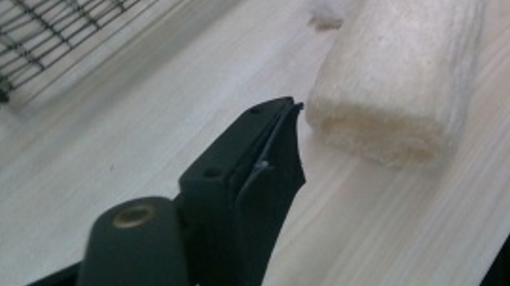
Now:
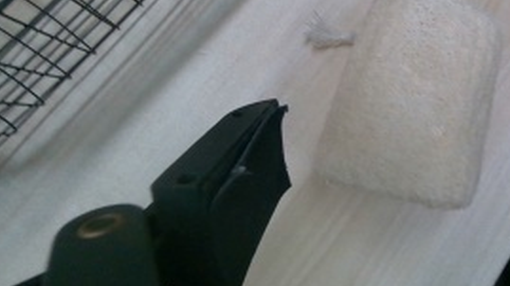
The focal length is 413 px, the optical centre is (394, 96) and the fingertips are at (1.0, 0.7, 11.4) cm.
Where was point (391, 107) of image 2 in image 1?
[379, 38]
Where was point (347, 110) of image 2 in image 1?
[340, 47]
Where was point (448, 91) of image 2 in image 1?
[431, 29]
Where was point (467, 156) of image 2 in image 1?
[448, 84]
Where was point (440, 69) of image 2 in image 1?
[425, 11]
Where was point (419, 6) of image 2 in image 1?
out of view
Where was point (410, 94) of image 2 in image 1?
[397, 29]
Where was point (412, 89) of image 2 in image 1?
[399, 26]
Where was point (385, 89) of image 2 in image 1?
[375, 26]
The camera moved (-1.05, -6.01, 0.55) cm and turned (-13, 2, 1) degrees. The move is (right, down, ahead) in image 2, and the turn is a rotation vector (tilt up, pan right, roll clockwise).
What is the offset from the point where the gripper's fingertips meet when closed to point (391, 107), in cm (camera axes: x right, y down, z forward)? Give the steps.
In image 1: (379, 38)
Lens distortion: small
With the camera's turn undone = (379, 38) rotated by (13, -2, -1) degrees = (361, -62)
Disparity in y = -62 - 107 = -169 px
Pixels from centre = -62 - 96 = -158 px
Depth = (focal length * move down - pixels from centre * move ahead) / disparity = (413 * (-6.01) - (-158) * 0.55) / (-169) = (-2482.13 - (-86.9)) / (-169) = -2395.23 / (-169) = 14.2 cm
Right of the camera = (x - centre x) * depth / focal length = (391 - 394) * 14.2 / 413 = -0.1 cm
Down from the camera = (y - centre y) * depth / focal length = (107 - 96) * 14.2 / 413 = 0.4 cm
Offset = (right, down, depth) - fingertips = (-0.1, 0.4, 14.2) - (1.0, 0.7, 11.4) = (-1.1, -0.3, 2.8) cm
If I closed now, would that point be between the fingertips? no
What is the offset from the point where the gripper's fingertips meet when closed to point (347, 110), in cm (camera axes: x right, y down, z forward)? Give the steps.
In image 1: (340, 47)
Lens distortion: small
With the camera's turn undone = (340, 47) rotated by (13, -2, -1) degrees = (320, -52)
Disparity in y = -52 - 110 = -162 px
Pixels from centre = -52 - 96 = -148 px
Depth = (focal length * move down - pixels from centre * move ahead) / disparity = (413 * (-6.01) - (-148) * 0.55) / (-162) = (-2482.13 - (-81.4)) / (-162) = -2400.73 / (-162) = 14.8 cm
Right of the camera = (x - centre x) * depth / focal length = (347 - 394) * 14.8 / 413 = -1.7 cm
Down from the camera = (y - centre y) * depth / focal length = (110 - 96) * 14.8 / 413 = 0.5 cm
Offset = (right, down, depth) - fingertips = (-1.7, 0.5, 14.8) - (1.0, 0.7, 11.4) = (-2.7, -0.2, 3.4) cm
If I closed now, would that point be between the fingertips? no
